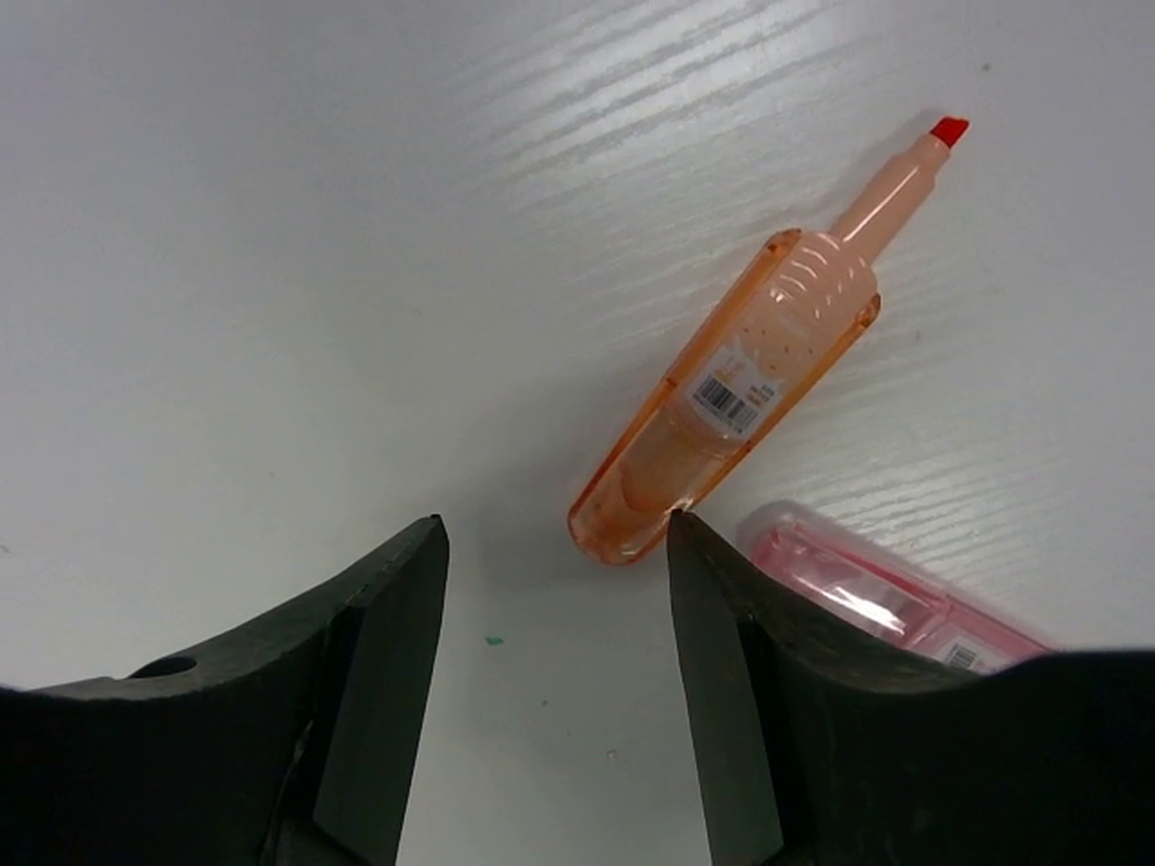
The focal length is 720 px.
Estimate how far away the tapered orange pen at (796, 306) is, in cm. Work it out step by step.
Real size ~ 12.1 cm
Opposite edges: (578, 545), (967, 121)
Size in the image = sqrt((967 - 578)**2 + (545 - 121)**2) = 575 px
Distance from the camera = focal length * real size / size in the image = 720 * 12.1 / 575 = 15.2 cm
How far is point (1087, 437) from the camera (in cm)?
15.8
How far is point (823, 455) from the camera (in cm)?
16.6
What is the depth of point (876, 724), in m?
0.047
